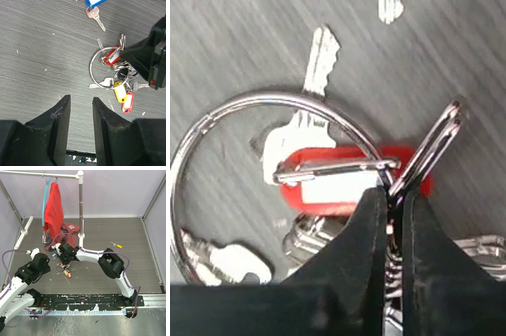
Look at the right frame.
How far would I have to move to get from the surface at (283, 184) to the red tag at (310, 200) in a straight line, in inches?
0.4 inches
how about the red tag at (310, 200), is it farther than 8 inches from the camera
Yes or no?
no
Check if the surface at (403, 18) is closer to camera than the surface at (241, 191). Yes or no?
yes
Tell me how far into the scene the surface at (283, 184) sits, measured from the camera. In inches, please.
6.5 inches
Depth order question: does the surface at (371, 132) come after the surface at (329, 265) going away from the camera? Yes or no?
yes
